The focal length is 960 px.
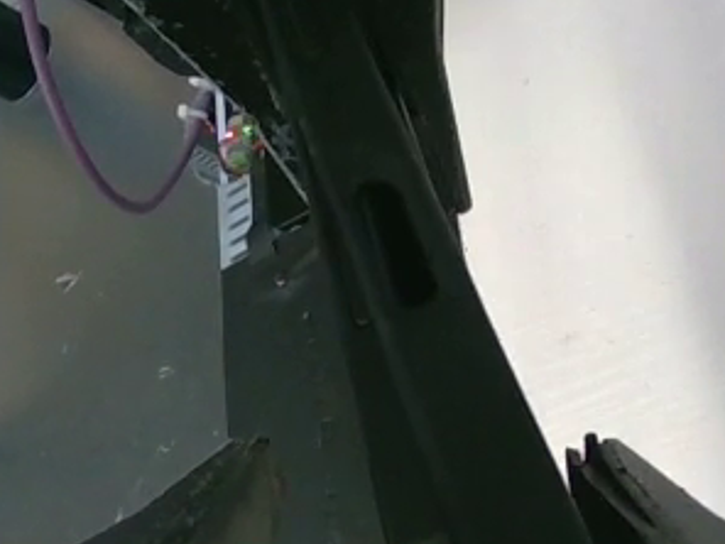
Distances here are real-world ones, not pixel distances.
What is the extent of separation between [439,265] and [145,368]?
1.651 ft

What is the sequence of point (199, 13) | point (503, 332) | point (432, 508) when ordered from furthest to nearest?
point (503, 332) → point (199, 13) → point (432, 508)

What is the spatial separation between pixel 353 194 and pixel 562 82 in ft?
1.179

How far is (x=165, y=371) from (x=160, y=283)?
60mm

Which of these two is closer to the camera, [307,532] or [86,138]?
[307,532]

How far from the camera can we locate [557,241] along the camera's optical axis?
427 mm

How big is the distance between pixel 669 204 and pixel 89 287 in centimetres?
40.8

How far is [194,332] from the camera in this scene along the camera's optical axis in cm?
56.9

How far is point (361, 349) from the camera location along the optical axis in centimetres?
10.7

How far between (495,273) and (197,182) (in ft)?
0.795

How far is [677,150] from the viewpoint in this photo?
0.402 metres

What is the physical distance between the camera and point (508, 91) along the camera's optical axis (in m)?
0.473

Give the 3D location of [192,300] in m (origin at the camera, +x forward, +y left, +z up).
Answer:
(0.580, 0.101, -0.018)

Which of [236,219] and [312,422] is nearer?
[312,422]

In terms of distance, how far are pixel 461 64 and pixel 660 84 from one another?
116 millimetres

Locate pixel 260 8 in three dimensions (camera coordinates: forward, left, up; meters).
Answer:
(0.143, 0.015, 0.038)

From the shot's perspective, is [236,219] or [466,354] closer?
[466,354]

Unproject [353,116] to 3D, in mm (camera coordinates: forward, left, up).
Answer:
(124, 1, 20)

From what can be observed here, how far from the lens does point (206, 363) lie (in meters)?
0.554

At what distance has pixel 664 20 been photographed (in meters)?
0.427

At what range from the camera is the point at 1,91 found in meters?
0.787

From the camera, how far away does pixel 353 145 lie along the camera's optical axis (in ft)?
0.397

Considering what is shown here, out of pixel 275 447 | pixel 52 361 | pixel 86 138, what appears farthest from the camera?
pixel 86 138
